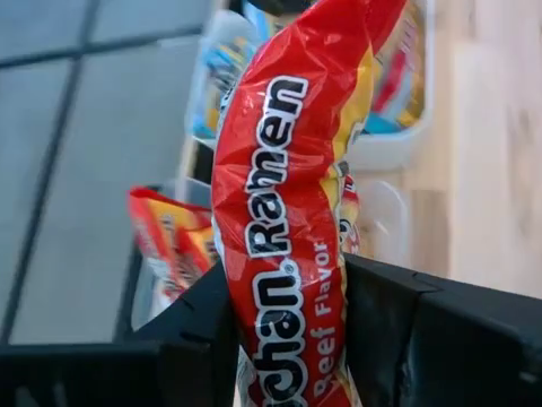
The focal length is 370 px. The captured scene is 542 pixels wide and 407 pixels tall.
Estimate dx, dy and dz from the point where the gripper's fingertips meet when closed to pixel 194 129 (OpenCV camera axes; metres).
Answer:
(-0.070, -0.084, 0.204)

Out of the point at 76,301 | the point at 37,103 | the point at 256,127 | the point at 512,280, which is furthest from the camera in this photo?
the point at 37,103

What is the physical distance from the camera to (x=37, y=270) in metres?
1.479

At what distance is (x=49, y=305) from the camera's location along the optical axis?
4.619 feet

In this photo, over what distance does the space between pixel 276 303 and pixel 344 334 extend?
0.018 metres

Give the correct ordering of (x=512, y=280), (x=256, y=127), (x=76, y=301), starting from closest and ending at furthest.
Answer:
1. (x=256, y=127)
2. (x=512, y=280)
3. (x=76, y=301)

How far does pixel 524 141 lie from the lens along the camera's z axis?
311 millimetres

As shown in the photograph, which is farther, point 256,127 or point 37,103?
point 37,103

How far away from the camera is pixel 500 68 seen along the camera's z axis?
33.5 centimetres

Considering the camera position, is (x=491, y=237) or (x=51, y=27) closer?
(x=491, y=237)

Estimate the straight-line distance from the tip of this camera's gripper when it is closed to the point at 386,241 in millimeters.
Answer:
234

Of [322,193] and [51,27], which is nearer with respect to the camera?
[322,193]

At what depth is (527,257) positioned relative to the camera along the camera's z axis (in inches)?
11.28

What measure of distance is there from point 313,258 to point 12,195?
201.2 centimetres

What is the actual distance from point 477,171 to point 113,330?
1321 millimetres

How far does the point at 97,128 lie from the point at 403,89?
1.626 metres

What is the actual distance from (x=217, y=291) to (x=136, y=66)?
70.83 inches

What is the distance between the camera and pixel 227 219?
0.077 meters

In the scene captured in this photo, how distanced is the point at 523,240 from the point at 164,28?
68.57 inches

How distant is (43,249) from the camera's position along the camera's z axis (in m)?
1.501

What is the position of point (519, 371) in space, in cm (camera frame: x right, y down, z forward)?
(2.5, 1.7, 3.8)

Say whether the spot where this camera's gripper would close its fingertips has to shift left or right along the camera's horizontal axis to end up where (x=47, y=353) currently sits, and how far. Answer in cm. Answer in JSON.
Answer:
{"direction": "left", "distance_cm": 2.5}

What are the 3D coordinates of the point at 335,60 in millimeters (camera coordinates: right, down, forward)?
(13, -30, 77)

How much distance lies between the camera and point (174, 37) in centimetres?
161.8

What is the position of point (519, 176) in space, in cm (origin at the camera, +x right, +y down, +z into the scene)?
(20.1, -2.1, 30.5)

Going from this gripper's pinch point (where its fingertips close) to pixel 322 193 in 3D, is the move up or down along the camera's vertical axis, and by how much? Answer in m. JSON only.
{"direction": "up", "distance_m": 0.022}

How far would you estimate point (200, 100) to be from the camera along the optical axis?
1.050ft
